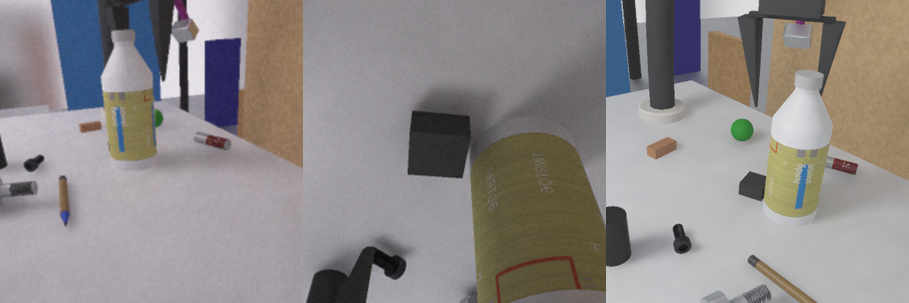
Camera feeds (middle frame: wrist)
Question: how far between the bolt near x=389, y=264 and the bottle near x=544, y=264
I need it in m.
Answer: Roughly 0.186 metres.

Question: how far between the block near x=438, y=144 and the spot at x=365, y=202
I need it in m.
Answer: Roughly 0.093 metres.

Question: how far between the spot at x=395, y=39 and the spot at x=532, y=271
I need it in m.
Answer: Roughly 0.126 metres.

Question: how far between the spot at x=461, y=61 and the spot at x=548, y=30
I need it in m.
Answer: Roughly 0.046 metres.

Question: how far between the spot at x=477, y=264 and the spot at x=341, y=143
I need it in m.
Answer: Roughly 0.114 metres.

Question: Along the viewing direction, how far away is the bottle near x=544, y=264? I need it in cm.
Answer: Roughly 15.0 centimetres.

